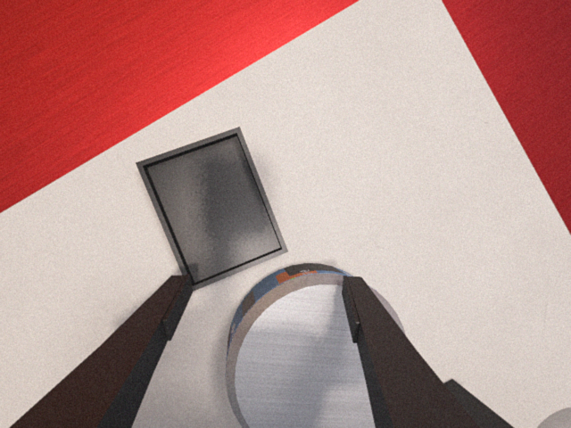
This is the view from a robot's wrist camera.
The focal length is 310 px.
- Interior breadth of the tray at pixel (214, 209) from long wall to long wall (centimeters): 5 centimetres
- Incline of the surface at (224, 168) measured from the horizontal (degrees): 0 deg
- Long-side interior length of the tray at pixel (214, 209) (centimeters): 6 centimetres
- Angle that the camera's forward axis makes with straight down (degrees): 9 deg
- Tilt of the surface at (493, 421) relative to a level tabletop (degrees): 90 deg
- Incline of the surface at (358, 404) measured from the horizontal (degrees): 0 deg
